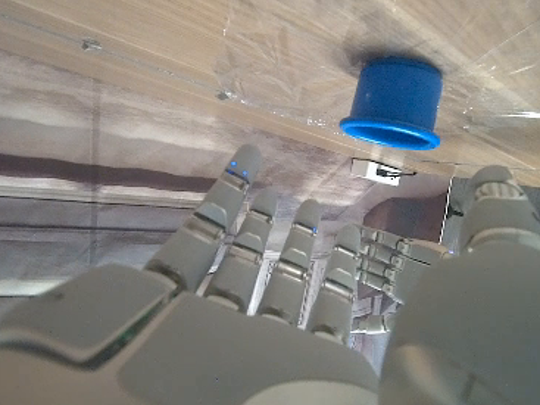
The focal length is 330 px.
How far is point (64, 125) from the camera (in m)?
0.605
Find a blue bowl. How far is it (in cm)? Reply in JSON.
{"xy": [393, 118], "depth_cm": 23.2}
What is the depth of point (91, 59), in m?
0.466
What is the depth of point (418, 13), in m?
0.175
